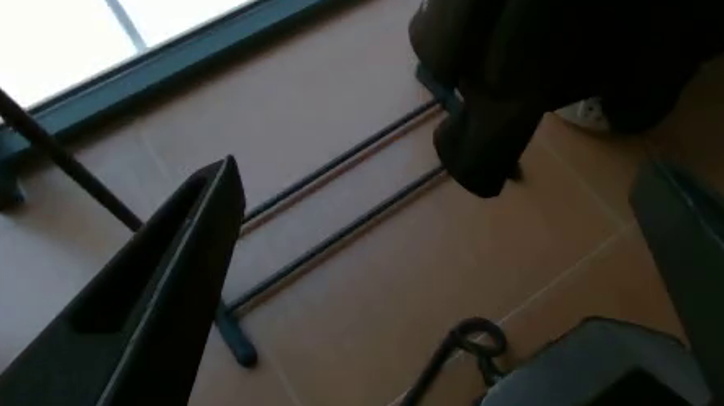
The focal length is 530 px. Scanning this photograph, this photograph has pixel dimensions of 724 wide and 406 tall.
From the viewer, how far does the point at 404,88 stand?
1.525 m

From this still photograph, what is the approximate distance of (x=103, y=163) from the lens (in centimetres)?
148.3

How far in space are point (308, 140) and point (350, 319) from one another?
512mm

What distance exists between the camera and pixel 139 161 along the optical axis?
4.867 feet

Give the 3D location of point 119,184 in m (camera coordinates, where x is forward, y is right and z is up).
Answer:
(1.446, -0.633, 0.050)

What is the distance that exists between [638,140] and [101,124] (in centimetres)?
148.0

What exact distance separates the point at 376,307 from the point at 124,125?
0.885 metres

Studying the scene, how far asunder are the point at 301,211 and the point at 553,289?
25.52 inches

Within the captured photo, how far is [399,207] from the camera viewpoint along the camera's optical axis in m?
1.346

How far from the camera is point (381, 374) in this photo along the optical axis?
3.852ft

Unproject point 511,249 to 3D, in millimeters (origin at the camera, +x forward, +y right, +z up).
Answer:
(1287, 373, -114)

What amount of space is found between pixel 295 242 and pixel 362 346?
30.7 cm

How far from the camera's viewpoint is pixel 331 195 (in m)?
1.386

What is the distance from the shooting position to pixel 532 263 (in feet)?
4.148

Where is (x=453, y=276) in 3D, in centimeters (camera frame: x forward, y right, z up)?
(127.1, 22.4, -17.8)

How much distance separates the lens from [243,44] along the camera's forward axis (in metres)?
1.587

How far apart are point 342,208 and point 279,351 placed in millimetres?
380

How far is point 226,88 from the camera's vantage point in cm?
156.4
